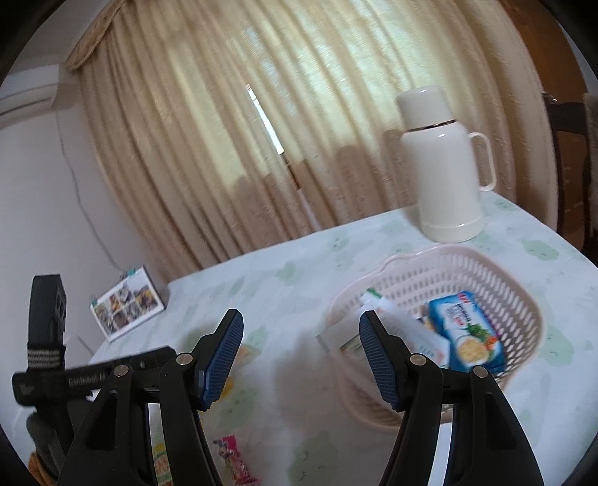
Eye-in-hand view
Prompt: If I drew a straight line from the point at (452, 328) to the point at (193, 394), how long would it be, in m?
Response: 0.188m

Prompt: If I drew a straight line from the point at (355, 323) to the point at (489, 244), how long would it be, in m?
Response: 0.268m

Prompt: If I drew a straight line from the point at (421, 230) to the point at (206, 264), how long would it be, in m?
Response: 1.065m

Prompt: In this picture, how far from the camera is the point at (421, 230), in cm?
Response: 38.9cm

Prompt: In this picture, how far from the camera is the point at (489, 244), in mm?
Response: 263mm

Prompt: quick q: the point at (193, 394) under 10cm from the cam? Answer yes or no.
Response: yes

